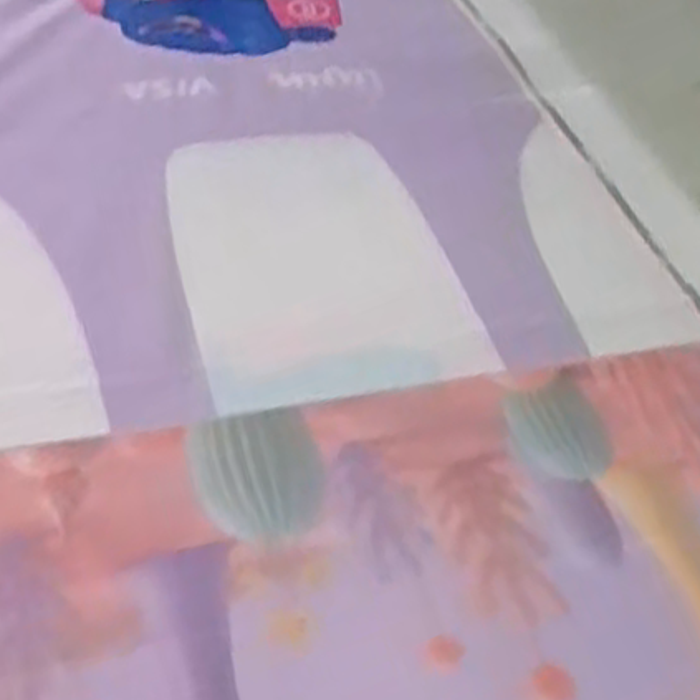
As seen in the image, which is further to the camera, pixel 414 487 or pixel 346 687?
pixel 414 487

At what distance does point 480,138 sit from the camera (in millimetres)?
831

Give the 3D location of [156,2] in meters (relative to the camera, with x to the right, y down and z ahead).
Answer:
(-0.158, -0.283, 0.918)

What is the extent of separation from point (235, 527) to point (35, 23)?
510 millimetres

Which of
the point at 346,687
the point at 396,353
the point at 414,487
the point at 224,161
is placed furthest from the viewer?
the point at 224,161

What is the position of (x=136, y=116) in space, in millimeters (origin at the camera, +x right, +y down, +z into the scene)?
(-153, -167, 813)

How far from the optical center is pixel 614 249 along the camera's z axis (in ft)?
2.371

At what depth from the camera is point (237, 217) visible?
70.1 cm

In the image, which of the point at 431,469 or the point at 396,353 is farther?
the point at 396,353

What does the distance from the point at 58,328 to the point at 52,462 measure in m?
0.088

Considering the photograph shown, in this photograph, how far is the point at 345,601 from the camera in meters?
0.530

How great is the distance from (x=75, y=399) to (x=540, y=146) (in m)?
0.397

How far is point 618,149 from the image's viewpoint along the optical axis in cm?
81.8

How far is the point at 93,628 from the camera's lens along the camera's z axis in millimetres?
510

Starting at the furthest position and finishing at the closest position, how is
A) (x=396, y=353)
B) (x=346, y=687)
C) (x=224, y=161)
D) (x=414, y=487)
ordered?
(x=224, y=161) → (x=396, y=353) → (x=414, y=487) → (x=346, y=687)

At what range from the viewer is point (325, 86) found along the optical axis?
0.856 meters

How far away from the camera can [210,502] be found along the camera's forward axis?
558mm

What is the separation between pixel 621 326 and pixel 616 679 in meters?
0.231

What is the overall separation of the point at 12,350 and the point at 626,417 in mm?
336

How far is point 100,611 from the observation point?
516mm

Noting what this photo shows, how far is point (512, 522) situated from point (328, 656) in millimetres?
117

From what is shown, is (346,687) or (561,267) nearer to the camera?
(346,687)

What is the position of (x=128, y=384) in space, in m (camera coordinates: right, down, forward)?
(-0.120, 0.019, 0.622)
